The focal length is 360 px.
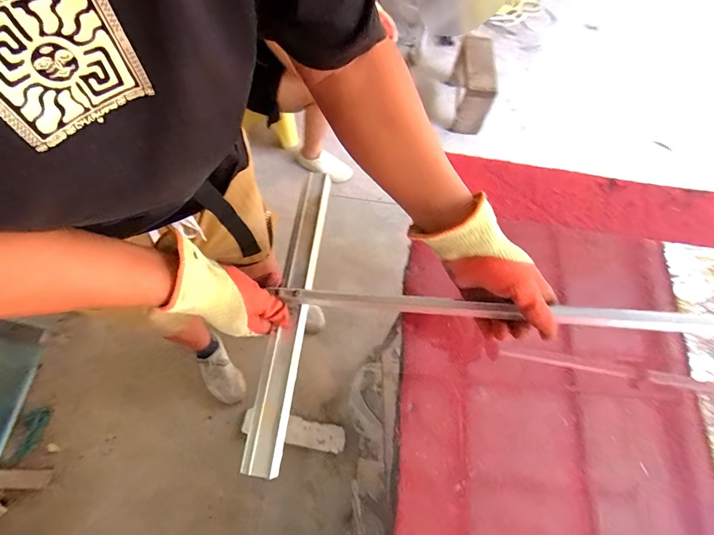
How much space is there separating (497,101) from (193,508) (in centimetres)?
230.7

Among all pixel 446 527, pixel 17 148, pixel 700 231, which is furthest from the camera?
pixel 446 527

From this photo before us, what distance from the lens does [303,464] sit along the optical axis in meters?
1.173

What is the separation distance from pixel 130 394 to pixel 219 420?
1.044ft

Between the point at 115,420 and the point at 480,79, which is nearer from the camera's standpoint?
the point at 115,420

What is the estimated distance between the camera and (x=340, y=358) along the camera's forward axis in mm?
1292

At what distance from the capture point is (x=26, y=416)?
1.148 m

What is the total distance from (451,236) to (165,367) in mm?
1222

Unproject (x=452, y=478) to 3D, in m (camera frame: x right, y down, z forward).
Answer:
(0.600, 1.327, 2.241)

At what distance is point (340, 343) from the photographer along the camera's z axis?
1316 mm

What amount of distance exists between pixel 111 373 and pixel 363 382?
0.866 m

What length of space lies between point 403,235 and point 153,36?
4.184ft

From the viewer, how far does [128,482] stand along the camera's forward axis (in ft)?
3.648

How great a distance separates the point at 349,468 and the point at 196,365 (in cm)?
63.7

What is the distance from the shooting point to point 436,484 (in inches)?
86.57

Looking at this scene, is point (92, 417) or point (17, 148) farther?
point (92, 417)

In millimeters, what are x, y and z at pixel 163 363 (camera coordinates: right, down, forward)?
(-682, 339, 1259)

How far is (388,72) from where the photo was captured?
368 millimetres

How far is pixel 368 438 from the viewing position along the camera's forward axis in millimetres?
1172

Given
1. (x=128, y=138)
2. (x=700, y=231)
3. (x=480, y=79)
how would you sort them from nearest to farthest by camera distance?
1. (x=128, y=138)
2. (x=700, y=231)
3. (x=480, y=79)

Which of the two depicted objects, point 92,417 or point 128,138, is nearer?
point 128,138

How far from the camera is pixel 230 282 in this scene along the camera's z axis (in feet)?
1.407

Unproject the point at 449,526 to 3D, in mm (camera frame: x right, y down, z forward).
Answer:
(555, 1552, 2135)
